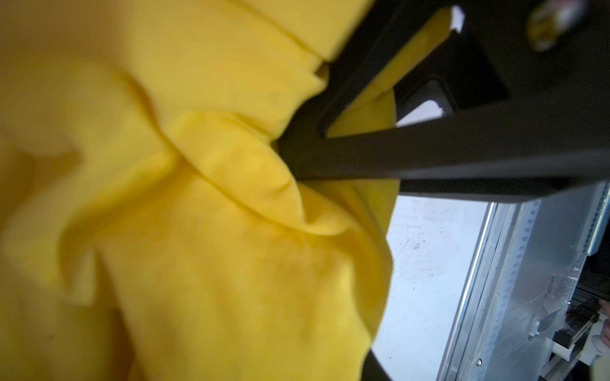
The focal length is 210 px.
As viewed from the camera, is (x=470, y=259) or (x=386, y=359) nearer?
(x=386, y=359)

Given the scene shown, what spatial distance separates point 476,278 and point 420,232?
131 mm

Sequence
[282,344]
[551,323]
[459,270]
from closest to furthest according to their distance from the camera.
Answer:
[282,344] → [459,270] → [551,323]

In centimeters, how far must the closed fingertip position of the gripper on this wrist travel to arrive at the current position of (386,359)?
13.5

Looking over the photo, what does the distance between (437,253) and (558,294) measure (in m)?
0.495

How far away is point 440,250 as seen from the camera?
0.182 meters

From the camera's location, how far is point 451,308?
217 millimetres

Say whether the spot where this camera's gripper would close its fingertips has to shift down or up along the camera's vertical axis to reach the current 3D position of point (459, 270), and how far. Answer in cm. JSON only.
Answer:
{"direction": "down", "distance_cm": 2.6}

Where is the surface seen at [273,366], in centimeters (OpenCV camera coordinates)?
(-0.8, 4.0, 5.1)

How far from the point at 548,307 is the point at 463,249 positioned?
1.375 feet

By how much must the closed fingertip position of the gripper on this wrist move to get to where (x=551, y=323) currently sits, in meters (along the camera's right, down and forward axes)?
(0.524, 0.222, 0.358)

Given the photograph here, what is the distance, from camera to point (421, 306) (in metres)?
0.187

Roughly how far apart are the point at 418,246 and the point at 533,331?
1.513 ft

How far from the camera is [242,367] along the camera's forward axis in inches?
2.06

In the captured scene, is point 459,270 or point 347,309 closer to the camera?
point 347,309

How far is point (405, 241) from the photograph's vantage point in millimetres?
155

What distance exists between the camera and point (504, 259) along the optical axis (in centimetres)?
25.4

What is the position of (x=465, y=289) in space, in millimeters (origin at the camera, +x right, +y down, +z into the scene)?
(168, 100, 224)

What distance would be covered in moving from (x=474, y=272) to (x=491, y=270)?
39mm

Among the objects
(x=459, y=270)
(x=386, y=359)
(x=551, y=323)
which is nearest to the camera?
(x=386, y=359)

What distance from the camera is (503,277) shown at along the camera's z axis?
26.3 centimetres

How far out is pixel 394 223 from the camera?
145 mm

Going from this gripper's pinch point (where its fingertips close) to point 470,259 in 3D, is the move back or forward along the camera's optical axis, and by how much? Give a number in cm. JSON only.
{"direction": "forward", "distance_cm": 12.0}

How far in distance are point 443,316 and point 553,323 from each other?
0.497 meters

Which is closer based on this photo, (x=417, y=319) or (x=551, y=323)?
(x=417, y=319)

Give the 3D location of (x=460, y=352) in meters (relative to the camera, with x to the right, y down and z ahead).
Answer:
(0.182, 0.182, 0.250)

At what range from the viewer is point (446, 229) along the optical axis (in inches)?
7.09
